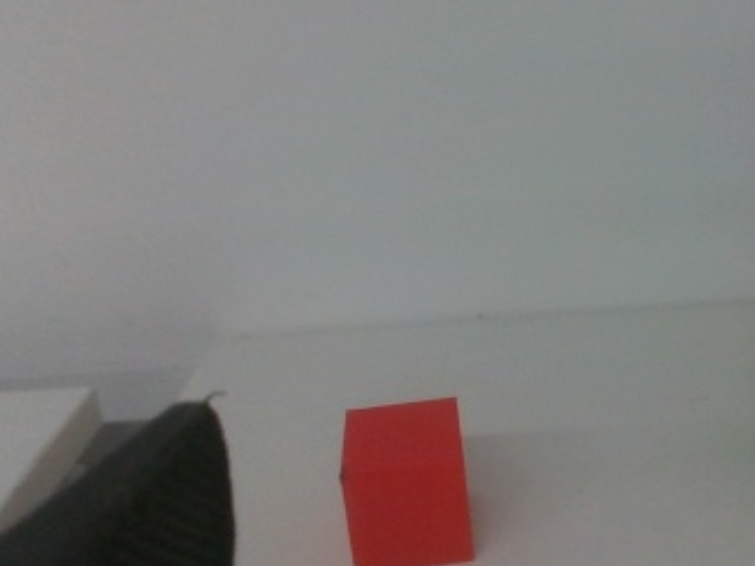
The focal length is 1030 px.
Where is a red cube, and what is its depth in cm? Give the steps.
Location: (405, 487)
Endpoints: (345, 494), (464, 479)
Span in pixels = sqrt((464 - 345)**2 + (494 - 479)**2) = 120 px
Physical span ~ 4.9 cm
Distance = focal length * physical span / span in pixels = 1030 * 4.9 / 120 = 42.1 cm
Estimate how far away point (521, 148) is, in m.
0.623
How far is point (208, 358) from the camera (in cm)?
64.6
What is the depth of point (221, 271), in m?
0.647
